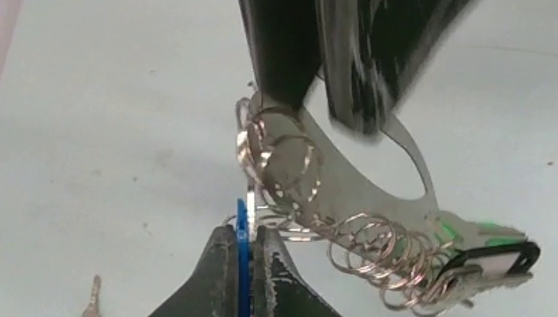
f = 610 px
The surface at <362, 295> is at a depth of 447 mm.
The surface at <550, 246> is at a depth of 394 mm.
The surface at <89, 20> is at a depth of 646 mm.
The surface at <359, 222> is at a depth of 186 mm.
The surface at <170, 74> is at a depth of 575 mm.
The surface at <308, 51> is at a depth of 156 mm.
